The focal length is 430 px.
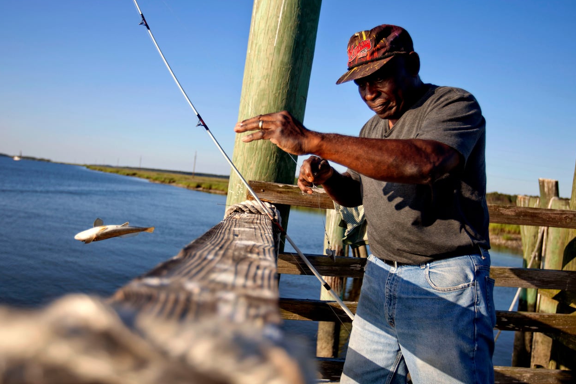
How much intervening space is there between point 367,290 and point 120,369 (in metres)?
2.23

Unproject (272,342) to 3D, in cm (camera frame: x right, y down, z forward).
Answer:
(-2, 16, 46)

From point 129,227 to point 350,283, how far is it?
11.4 m

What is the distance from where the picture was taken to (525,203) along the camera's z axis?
269 inches

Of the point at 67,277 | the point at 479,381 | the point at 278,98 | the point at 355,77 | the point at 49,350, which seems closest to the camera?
the point at 49,350

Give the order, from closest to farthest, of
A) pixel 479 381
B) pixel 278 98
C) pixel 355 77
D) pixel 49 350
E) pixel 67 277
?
pixel 49 350, pixel 479 381, pixel 355 77, pixel 278 98, pixel 67 277

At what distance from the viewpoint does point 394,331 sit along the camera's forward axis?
228 cm

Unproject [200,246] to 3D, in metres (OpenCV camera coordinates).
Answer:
(-0.23, 0.15, 1.15)

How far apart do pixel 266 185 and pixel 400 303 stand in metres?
1.19

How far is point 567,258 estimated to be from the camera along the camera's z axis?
13.0 feet

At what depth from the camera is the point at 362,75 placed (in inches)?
90.7

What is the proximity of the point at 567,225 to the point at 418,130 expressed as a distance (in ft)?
5.78

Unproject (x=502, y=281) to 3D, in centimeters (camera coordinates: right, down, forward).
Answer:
(161, 67, 324)

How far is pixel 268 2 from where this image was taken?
2979mm

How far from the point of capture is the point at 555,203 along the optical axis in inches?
202

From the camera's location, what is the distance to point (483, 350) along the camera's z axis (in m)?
1.96

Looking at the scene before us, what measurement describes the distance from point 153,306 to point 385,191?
75.1 inches

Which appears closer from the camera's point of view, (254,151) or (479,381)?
(479,381)

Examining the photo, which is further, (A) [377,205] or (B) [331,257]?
(B) [331,257]

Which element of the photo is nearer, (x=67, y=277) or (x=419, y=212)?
(x=419, y=212)

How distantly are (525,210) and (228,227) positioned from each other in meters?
2.32

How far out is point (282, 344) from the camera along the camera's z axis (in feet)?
1.53

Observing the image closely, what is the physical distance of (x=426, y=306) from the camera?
81.6 inches
